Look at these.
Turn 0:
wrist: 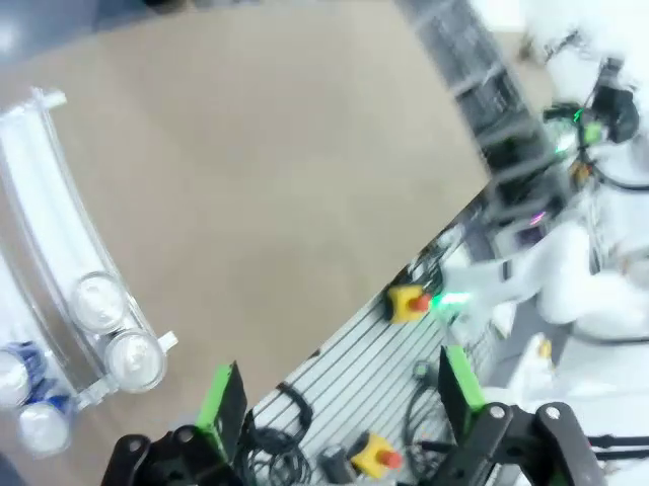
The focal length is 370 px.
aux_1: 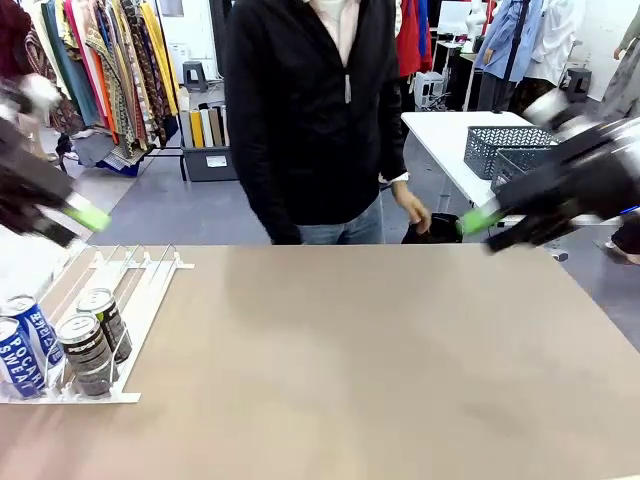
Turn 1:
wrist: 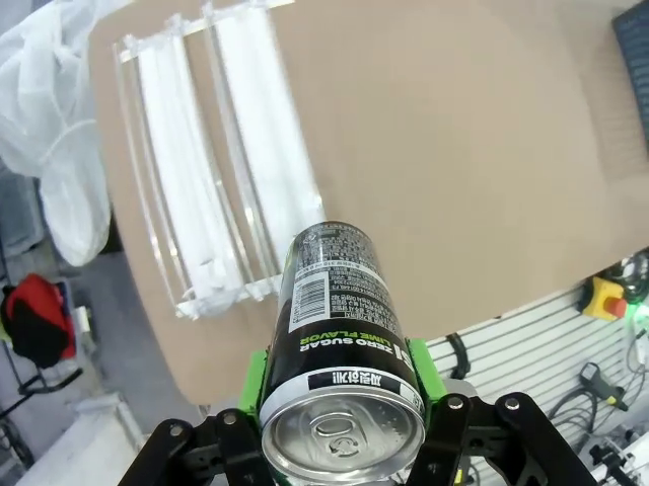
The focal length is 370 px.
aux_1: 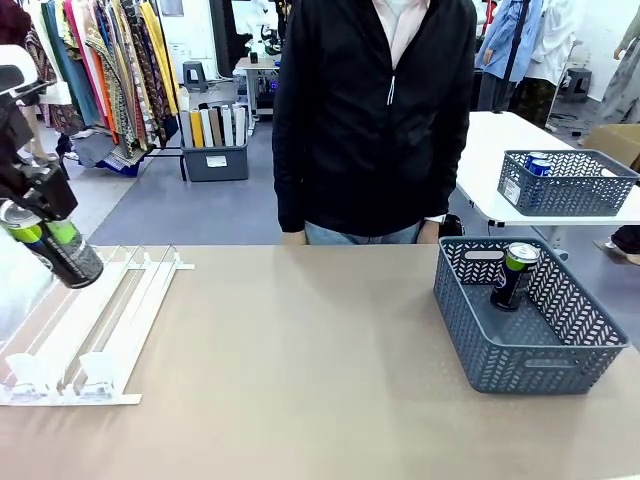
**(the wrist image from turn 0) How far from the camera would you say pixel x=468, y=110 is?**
306.5 cm

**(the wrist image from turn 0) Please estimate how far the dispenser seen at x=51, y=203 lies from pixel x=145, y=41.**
28.9 cm

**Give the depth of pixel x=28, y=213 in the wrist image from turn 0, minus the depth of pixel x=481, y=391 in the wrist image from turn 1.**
-32.7 cm

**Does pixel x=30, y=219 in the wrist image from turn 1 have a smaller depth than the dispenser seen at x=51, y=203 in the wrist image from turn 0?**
no

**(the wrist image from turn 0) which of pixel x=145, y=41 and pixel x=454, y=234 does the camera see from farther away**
pixel x=454, y=234

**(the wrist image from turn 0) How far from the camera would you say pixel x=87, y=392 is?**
34.7 cm

